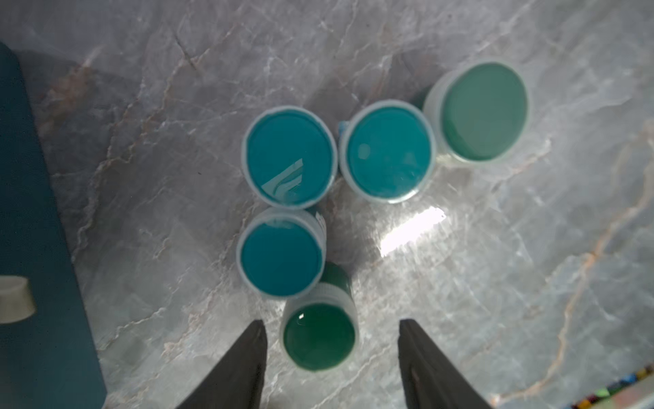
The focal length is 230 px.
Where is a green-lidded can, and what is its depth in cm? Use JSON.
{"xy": [318, 330], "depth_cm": 9.2}
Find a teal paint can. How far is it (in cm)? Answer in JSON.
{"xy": [289, 156], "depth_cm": 7.8}
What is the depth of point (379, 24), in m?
0.099
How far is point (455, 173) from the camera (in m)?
0.113
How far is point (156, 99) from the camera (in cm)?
10.4
